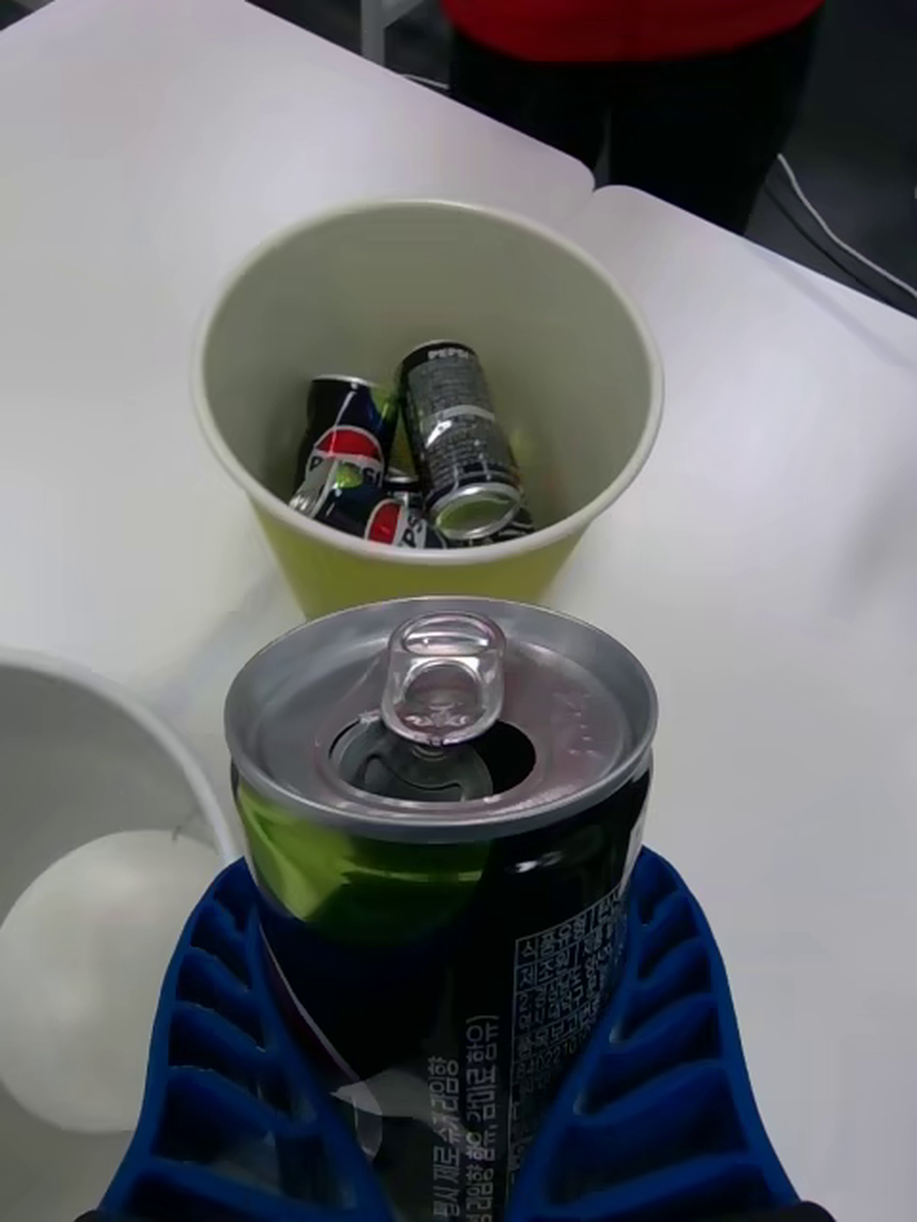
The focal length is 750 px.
Input: Width across the can at (459, 451), please.
a: 8.9 cm
b: 4.9 cm
c: 16.3 cm
d: 2.7 cm
Output: b
